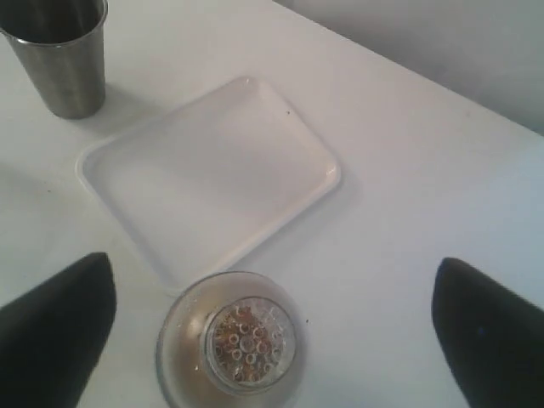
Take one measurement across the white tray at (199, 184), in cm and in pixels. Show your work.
Physical span: about 17.8 cm
Edge pixels: (166, 115), (262, 241)
Apparent span = sqrt((262 - 166)^2 + (241 - 115)^2) = 158 px
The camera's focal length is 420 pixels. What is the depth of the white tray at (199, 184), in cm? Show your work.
Depth = focal length * physical span / apparent span = 420 * 17.8 / 158 = 47.3 cm
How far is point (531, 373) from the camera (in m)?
0.08
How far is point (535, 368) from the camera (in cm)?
7.8
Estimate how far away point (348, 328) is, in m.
0.42
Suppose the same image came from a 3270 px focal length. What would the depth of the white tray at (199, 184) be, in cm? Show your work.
Depth = focal length * physical span / apparent span = 3270 * 17.8 / 158 = 368.4 cm
